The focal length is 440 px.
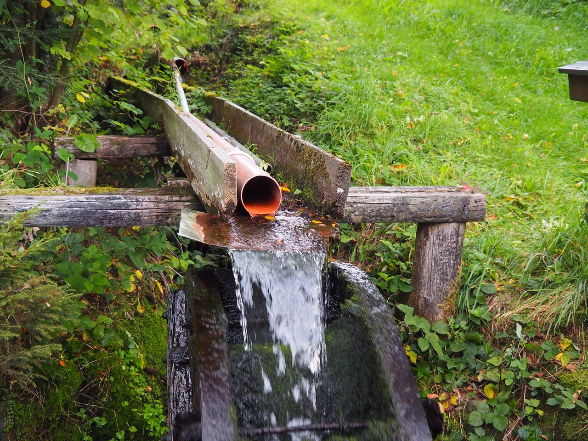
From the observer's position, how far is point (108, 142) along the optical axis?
4.05 m

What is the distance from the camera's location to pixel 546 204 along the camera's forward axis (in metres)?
4.13

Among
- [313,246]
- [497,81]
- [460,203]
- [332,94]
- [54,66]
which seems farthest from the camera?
[497,81]

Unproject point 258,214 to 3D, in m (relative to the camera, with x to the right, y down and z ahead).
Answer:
(-0.21, -0.04, 2.61)

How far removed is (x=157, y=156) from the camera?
4.36m

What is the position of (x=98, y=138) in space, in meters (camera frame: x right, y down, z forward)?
(-1.76, -0.74, 3.99)

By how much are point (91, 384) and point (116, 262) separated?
981 mm

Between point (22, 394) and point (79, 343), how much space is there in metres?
0.47

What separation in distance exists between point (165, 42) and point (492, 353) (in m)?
3.78

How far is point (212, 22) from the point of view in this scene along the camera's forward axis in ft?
23.4

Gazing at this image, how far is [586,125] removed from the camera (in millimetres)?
5473

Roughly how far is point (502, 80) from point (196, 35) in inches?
184

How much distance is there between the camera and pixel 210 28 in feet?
23.3

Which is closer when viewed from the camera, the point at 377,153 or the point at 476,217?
the point at 476,217

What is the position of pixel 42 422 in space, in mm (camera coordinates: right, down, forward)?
(-1682, 1356, 2965)

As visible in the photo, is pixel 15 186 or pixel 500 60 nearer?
pixel 15 186

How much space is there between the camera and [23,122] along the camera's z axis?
405 cm

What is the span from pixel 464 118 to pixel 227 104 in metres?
2.94

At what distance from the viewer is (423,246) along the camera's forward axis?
3.14m

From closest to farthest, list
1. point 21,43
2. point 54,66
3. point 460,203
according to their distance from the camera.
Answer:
point 460,203, point 21,43, point 54,66

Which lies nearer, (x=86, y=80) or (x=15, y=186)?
(x=15, y=186)

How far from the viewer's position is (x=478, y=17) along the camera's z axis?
8141 mm

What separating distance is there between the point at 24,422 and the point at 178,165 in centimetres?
292
